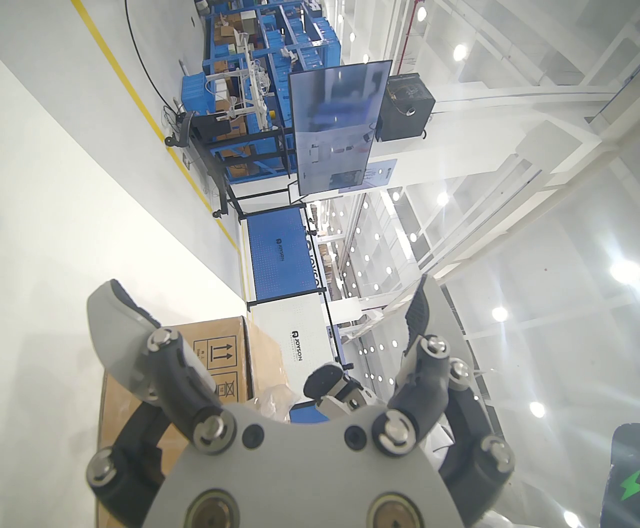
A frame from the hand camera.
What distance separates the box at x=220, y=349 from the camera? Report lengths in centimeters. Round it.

26 centimeters

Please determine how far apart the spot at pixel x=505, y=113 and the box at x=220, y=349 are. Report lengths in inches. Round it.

181 inches

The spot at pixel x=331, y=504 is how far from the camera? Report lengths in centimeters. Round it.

5 centimeters

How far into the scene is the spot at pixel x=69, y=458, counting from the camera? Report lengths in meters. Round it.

0.19 meters

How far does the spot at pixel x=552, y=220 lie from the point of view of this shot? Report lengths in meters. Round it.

3.56 meters

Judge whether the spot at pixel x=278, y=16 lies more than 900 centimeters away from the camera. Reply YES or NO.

NO

